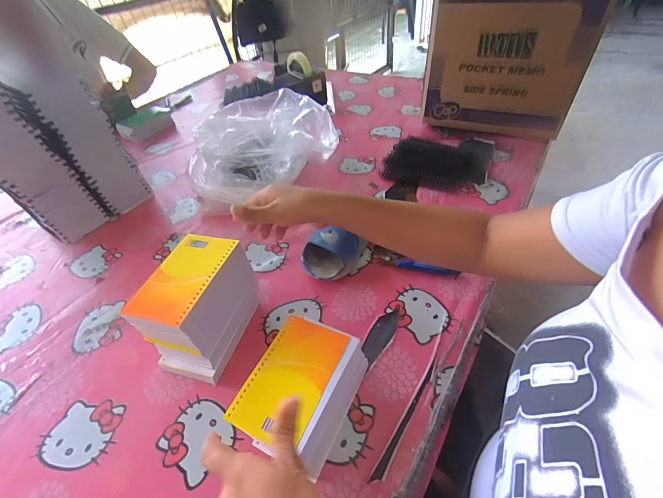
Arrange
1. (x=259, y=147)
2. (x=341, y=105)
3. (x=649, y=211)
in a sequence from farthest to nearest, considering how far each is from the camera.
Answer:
1. (x=341, y=105)
2. (x=259, y=147)
3. (x=649, y=211)

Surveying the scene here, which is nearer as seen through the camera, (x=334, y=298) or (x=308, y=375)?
(x=308, y=375)

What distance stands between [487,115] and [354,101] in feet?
1.34

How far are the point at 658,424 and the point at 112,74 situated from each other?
5.354 ft

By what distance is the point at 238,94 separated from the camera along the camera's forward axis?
3.624 ft

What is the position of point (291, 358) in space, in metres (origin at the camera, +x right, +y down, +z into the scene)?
(-0.044, 0.120, 0.363)

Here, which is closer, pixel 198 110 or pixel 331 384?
pixel 331 384

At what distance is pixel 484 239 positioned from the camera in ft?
1.23

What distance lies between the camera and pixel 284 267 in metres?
0.54

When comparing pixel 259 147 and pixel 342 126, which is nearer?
pixel 259 147

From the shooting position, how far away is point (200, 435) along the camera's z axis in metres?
0.37

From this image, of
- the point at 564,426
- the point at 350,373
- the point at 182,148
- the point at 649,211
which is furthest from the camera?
the point at 182,148

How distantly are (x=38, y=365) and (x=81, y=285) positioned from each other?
0.463 ft

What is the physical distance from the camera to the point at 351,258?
0.51 meters

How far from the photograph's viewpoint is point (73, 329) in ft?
1.61

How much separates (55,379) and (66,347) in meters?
0.05

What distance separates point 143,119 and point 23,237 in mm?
515

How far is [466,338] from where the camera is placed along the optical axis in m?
0.42

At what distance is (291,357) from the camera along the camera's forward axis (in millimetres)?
364

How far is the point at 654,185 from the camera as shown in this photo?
22.4 centimetres

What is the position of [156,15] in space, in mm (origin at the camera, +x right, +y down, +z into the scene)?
(-871, -1166, 1652)

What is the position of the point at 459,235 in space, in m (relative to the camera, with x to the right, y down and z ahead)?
(0.148, -0.015, 0.382)

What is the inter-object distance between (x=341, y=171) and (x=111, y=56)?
42.22 inches
